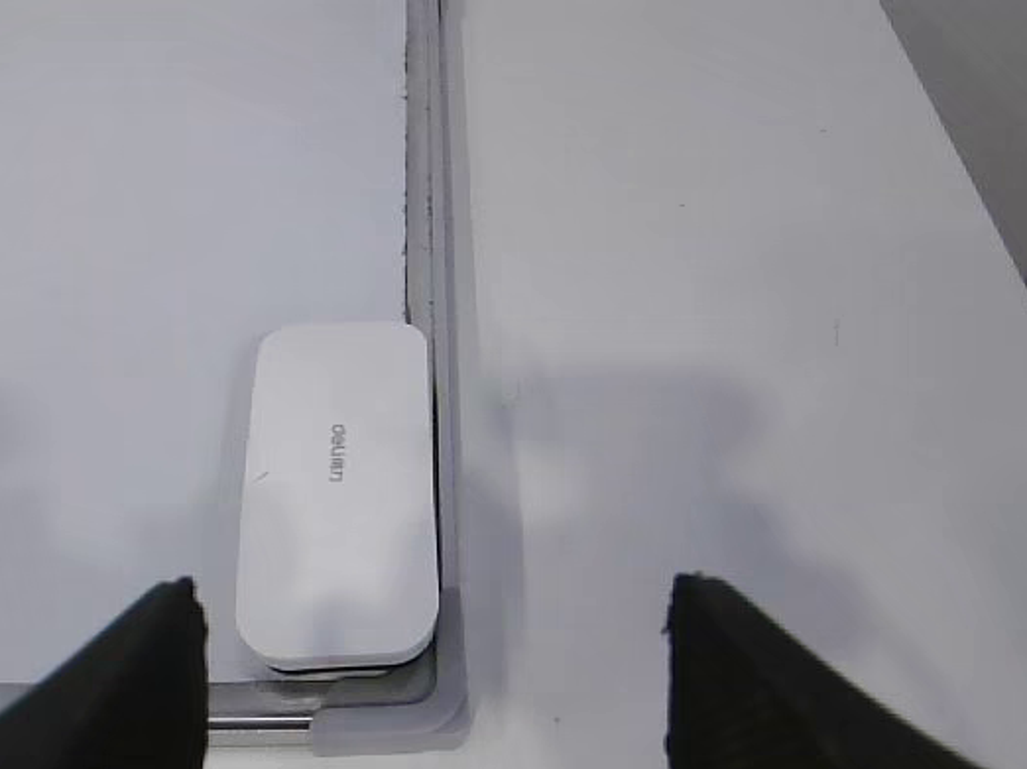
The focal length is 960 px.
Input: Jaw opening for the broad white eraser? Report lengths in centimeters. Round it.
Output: 6
